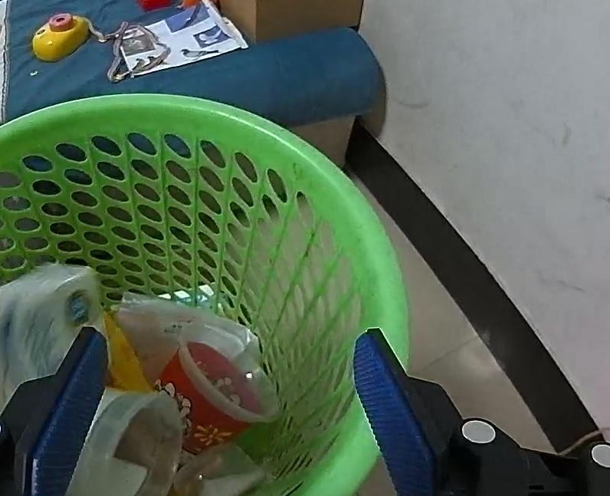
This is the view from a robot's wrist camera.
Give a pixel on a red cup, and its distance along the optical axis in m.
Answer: (208,381), 0.295 m
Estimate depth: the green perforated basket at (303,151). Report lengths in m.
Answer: 0.256 m
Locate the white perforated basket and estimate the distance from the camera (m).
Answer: This image doesn't seem to have a white perforated basket in it.
